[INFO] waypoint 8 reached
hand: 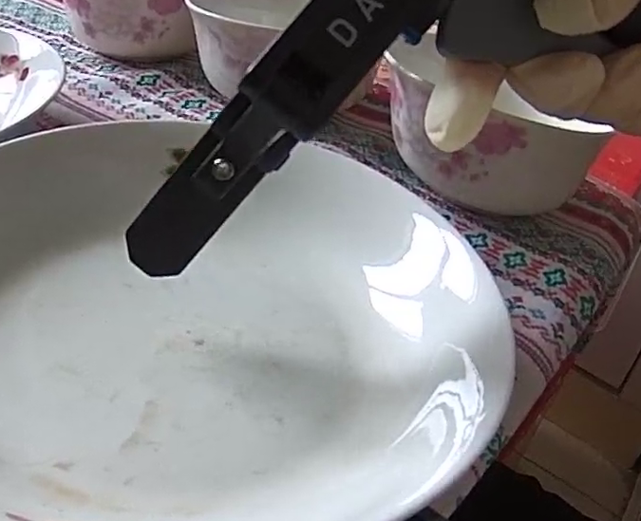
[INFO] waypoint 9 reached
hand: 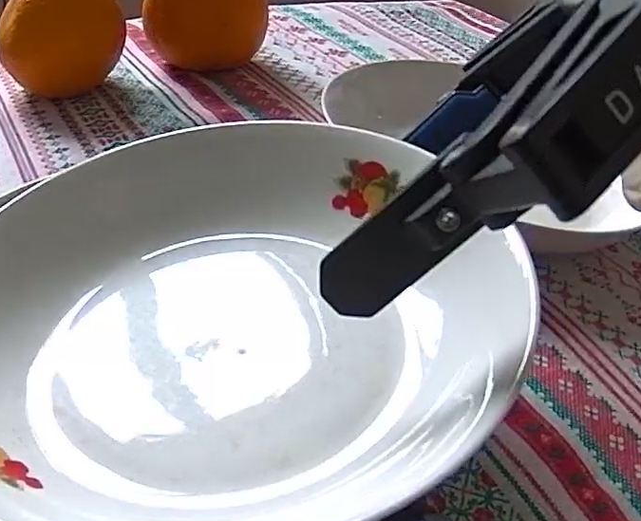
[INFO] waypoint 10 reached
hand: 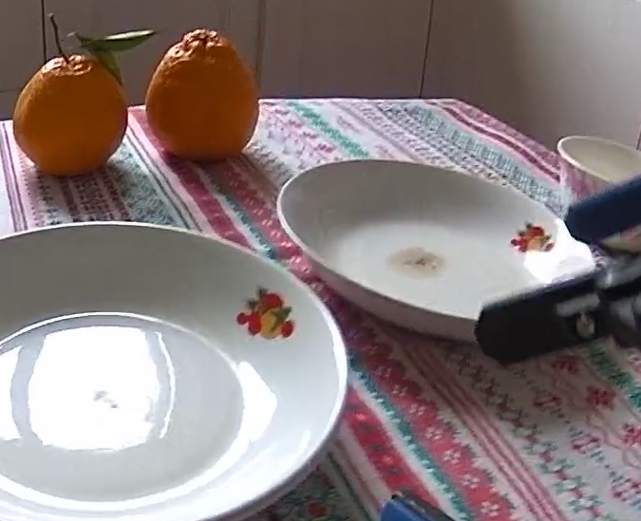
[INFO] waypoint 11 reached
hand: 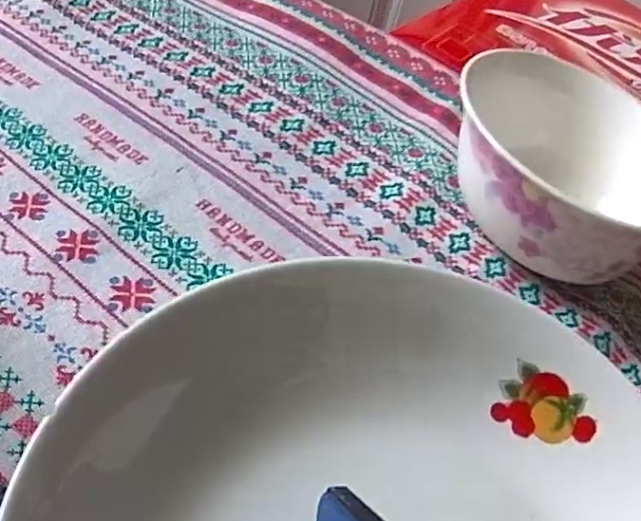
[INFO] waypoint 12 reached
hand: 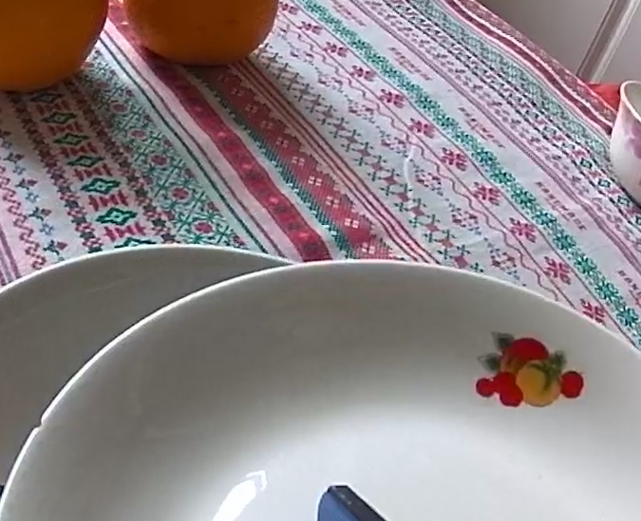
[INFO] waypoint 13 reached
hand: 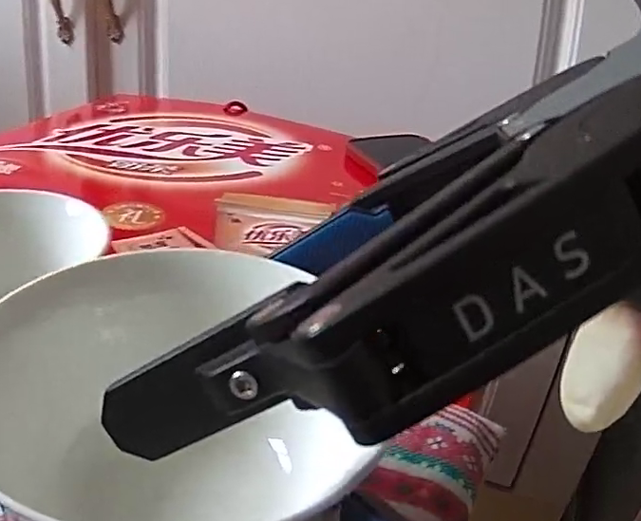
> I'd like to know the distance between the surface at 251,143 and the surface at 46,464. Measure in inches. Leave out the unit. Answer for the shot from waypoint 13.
16.8
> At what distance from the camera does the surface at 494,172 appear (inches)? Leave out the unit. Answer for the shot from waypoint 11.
9.9
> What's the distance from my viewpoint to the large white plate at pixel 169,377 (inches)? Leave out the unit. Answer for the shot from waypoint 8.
7.0
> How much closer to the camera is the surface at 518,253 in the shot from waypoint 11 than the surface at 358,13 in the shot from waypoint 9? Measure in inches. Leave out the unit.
13.2
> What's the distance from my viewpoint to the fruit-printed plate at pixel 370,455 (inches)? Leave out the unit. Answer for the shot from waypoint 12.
6.9
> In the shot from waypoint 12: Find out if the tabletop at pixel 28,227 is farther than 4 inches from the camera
yes
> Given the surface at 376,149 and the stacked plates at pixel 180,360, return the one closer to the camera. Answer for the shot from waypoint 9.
stacked plates at pixel 180,360
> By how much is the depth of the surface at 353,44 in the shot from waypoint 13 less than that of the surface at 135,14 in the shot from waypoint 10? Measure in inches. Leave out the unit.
15.8
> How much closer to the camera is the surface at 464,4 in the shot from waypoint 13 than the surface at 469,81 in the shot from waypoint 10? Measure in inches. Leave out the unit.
27.5
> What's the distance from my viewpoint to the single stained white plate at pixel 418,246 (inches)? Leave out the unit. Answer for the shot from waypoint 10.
17.1
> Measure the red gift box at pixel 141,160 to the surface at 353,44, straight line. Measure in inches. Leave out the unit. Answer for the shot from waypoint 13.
11.2
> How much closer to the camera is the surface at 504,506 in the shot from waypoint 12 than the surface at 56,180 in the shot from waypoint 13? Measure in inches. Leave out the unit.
11.1
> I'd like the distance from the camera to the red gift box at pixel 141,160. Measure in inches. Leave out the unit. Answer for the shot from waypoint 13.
19.9
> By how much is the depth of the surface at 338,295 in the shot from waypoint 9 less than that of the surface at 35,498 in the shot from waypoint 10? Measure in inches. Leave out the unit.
1.8
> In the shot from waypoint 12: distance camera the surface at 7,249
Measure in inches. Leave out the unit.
9.4
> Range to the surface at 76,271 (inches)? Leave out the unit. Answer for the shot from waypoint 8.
7.9
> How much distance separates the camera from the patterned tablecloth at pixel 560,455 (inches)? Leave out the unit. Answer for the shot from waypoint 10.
11.3
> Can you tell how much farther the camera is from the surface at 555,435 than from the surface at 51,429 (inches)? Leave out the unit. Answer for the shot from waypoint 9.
2.1
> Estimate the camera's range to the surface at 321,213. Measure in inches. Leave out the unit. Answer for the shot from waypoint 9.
9.6
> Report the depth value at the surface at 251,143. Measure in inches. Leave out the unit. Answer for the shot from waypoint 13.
22.1
